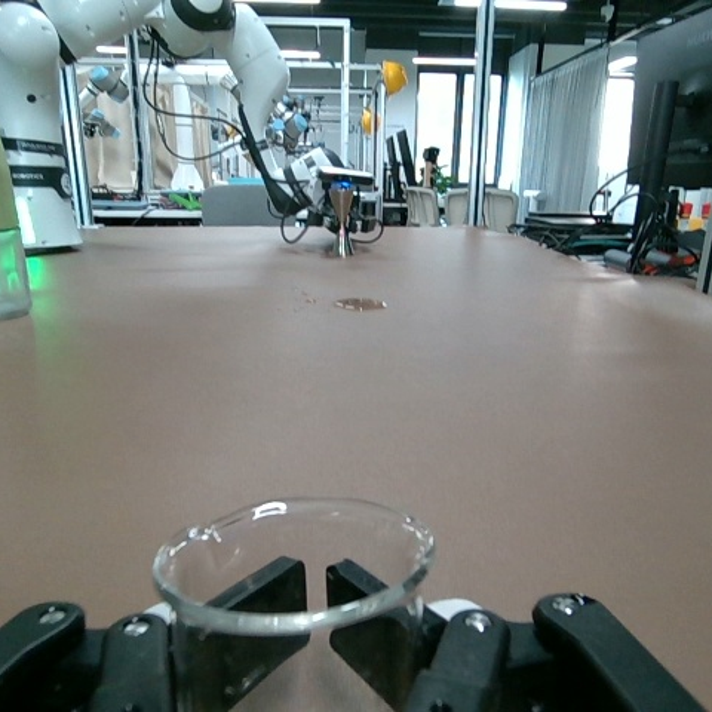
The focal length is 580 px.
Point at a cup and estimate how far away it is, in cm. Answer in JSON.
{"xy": [292, 594], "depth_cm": 13.2}
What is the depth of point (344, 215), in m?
1.08
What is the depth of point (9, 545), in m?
0.21
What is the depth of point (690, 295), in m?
0.70
